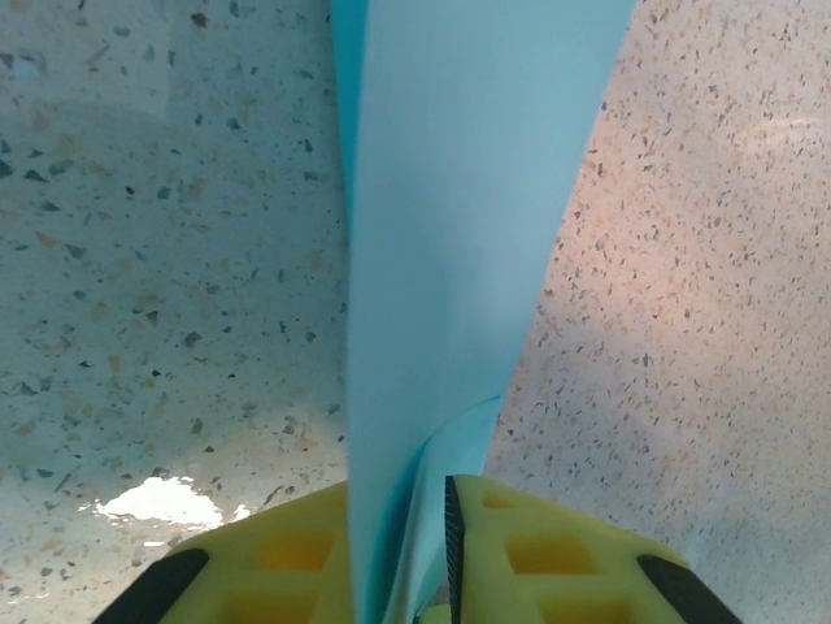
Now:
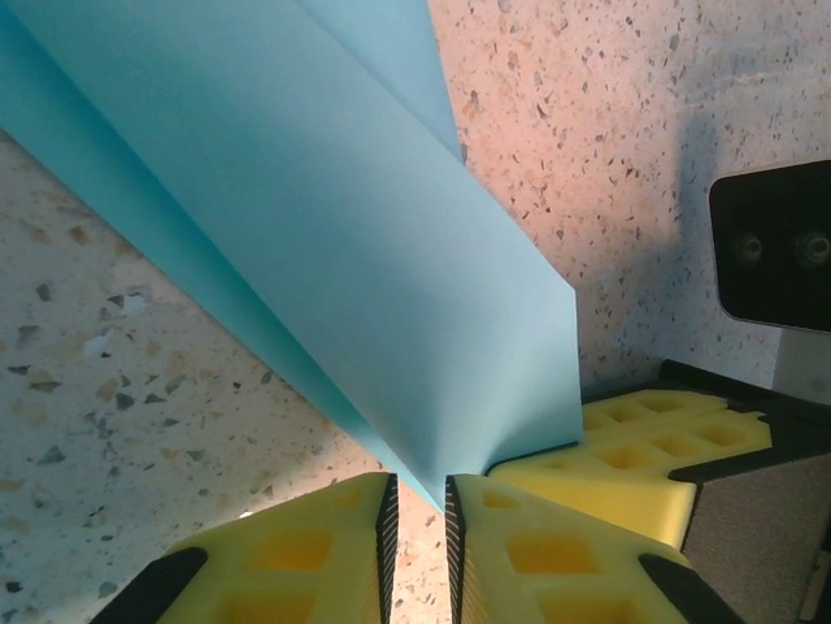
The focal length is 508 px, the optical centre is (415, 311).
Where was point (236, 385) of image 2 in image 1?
[130, 191]
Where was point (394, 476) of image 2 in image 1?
on the gripper
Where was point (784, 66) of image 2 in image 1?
[782, 44]
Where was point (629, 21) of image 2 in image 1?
out of view
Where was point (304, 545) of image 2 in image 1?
on the gripper
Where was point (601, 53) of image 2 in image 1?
out of view
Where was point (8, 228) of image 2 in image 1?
out of view
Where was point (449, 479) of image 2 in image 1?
on the gripper
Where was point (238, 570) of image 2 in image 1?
on the gripper
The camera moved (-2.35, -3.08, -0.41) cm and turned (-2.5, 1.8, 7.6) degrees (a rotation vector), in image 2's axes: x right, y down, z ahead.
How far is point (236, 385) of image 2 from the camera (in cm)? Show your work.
Same point in image 1: (130, 191)
Lens distortion: small
Without the rotation = (130, 191) rotated by (2.5, -1.8, -7.6) degrees = (90, 206)
Parallax in y = 206 − 385 = -179 px
Pixels from centre = 206 − 311 = -105 px
Depth = (focal length × move down − pixels from centre × move ahead) ÷ parallax = (508 × (-3.08) − (-105) × (-0.41)) ÷ (-179) = (-1564.64 − 43.05) ÷ (-179) = -1607.69 ÷ (-179) = 9.0 cm
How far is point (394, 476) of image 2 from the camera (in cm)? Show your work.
Same point in image 1: it moves with the camera, so can't triangulate
Depth ≈ 8.7 cm
